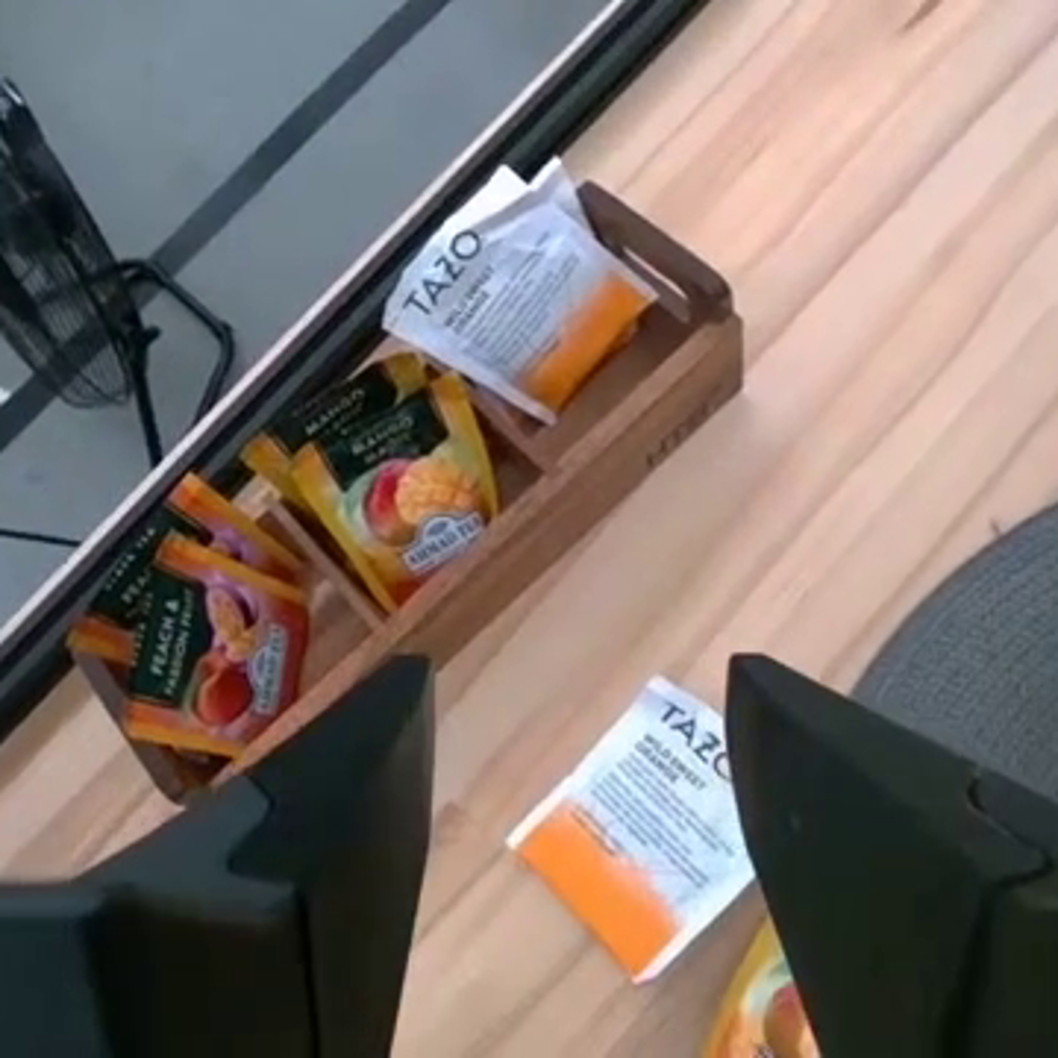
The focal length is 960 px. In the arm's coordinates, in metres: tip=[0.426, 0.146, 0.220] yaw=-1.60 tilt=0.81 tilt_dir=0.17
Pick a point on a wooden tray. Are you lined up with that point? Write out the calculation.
Wooden tray: at (571, 465)
Spot straight below the gripper: (676, 884)
Gap right in the image ≈ -0.022 m
Gap up in the image ≈ 0.126 m
Image right, in the arm's axes = (cos(yaw), sin(yaw)) = (cos(-1.60), sin(-1.60)) = (-0.029, -1.000)
Image up, in the arm's axes = (-sin(yaw), cos(yaw)) = (1.000, -0.029)
Move = gap right × image right + gap up × image up = -0.022 × (-0.029, -1.000) + 0.126 × (1.000, -0.029) = (0.127, 0.018) m
New position = tip + move = (0.426, 0.146) + (0.127, 0.018) = (0.553, 0.164) m
Length of the move = √(0.127² + 0.018²) = 0.128 m
Lined up (within 0.02 m)? 0.128 ≥ 0.02, so no
